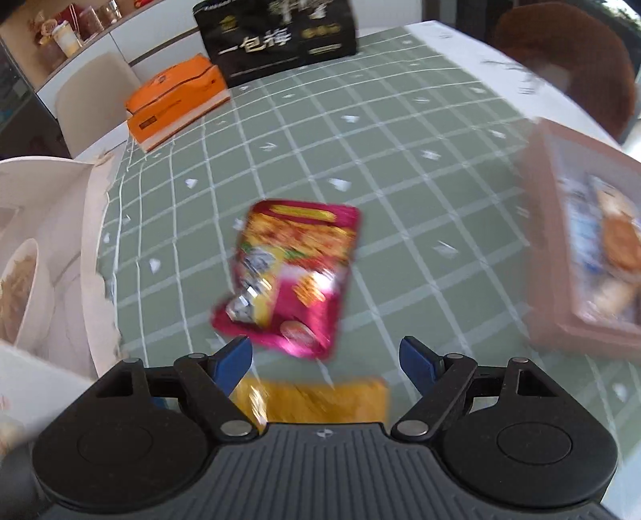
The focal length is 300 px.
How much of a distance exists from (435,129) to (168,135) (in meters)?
0.365

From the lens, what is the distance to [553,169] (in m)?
0.175

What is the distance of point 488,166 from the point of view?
0.260m

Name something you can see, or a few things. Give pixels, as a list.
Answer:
- yellow packet (317,400)
- brown chair (569,64)
- pink tray (585,248)
- white scalloped box (52,240)

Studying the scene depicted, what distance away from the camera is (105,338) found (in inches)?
9.46

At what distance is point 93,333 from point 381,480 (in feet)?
1.057

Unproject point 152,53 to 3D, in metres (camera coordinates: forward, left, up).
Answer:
(0.772, 0.657, 0.833)

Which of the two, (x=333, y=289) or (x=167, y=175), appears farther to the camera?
(x=167, y=175)

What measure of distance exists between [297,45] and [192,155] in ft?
0.792

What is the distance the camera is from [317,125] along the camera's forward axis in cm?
31.9

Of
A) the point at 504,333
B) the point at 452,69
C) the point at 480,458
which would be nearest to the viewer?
the point at 480,458

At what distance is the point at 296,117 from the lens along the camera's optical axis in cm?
33.2

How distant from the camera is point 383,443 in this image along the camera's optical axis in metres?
0.052

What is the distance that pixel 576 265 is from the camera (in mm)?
136

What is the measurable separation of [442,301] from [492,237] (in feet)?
0.254

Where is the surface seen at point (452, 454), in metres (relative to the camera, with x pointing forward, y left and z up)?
(0.046, -0.025, -0.035)

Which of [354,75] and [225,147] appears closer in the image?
[225,147]

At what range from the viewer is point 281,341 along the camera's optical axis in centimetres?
20.7
